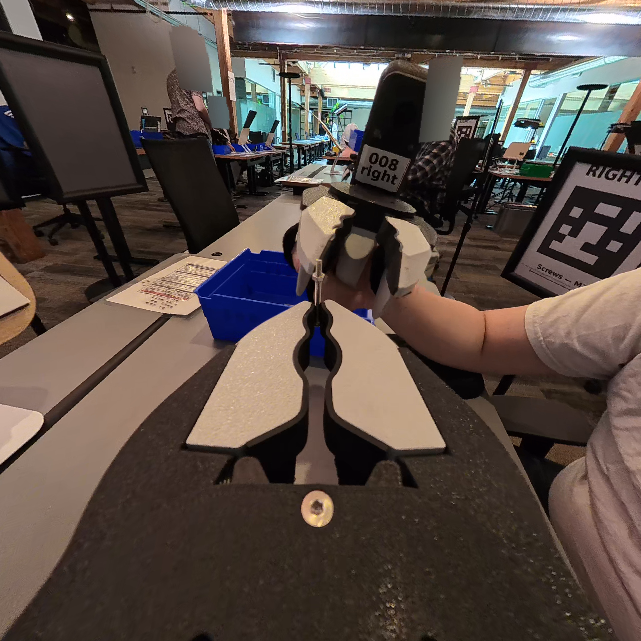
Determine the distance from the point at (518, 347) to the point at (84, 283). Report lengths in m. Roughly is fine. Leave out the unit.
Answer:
2.7
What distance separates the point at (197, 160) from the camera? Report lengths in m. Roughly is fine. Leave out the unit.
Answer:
1.2
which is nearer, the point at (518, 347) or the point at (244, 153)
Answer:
point at (518, 347)
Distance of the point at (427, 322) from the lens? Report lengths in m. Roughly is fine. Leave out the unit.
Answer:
0.4
